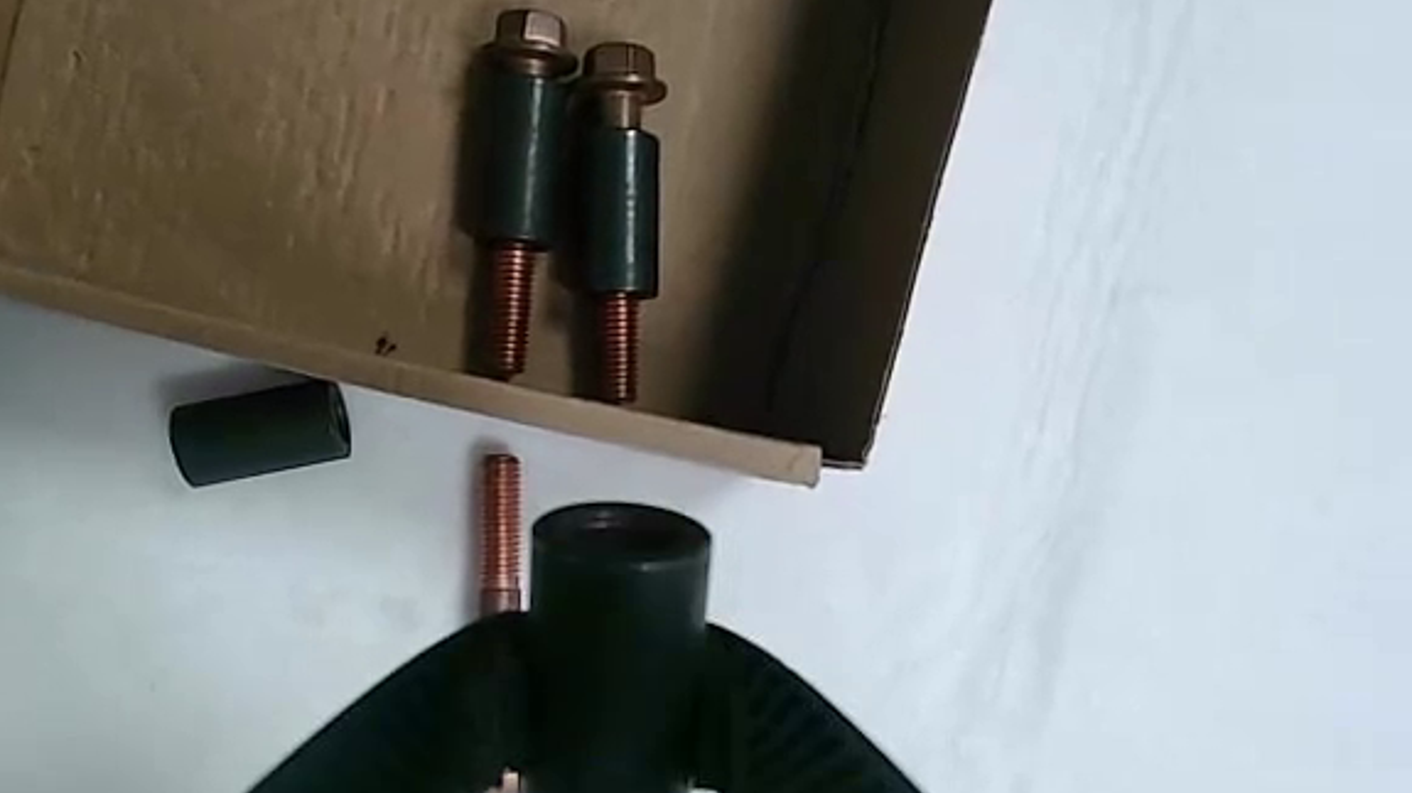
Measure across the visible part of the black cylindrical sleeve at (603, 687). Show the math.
Actual size ≈ 1.9 cm
Endpoints: (531, 685), (695, 691)
Size in the image = √((695 − 531)² + (691 − 685)²) = 164 px
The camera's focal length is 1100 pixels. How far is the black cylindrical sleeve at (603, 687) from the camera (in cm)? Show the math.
Distance from the camera = focal length × actual size ÷ size in the image = 1100 × 1.9 ÷ 164 = 12.7 cm
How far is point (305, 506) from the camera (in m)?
0.243
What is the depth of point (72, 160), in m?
0.238
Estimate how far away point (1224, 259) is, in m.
0.252
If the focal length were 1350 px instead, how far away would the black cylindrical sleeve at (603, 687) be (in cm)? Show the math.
Distance from the camera = focal length × actual size ÷ size in the image = 1350 × 1.9 ÷ 164 = 15.6 cm
